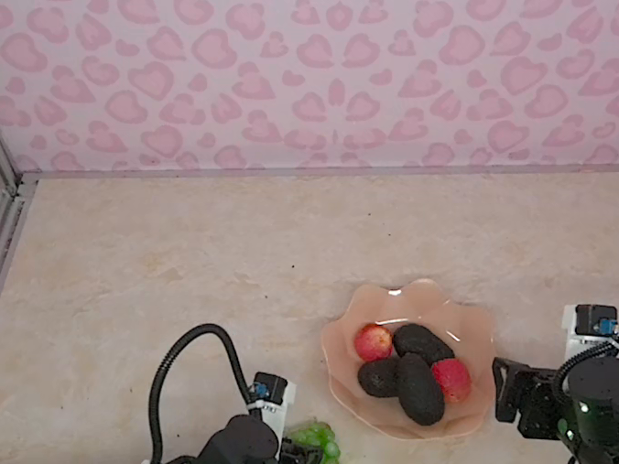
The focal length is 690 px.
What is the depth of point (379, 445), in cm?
90.2
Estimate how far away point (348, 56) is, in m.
1.093
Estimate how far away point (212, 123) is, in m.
1.189
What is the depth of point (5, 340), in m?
1.028
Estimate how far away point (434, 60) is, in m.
1.096
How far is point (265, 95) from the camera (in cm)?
114.6
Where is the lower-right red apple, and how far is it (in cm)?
(455, 381), 90.0 cm
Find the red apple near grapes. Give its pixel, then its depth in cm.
(373, 340), 94.6 cm
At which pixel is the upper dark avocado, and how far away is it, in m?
(378, 377), 0.916 m
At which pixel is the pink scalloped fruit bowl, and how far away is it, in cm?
(470, 330), 100.6 cm
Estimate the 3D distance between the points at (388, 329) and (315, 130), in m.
0.403
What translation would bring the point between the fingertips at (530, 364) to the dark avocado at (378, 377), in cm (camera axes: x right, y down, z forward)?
-15.9, 4.3, 13.2
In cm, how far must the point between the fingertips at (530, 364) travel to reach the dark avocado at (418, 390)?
15.5
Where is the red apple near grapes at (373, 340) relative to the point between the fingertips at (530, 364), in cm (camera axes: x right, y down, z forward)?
-16.3, -0.1, 16.2
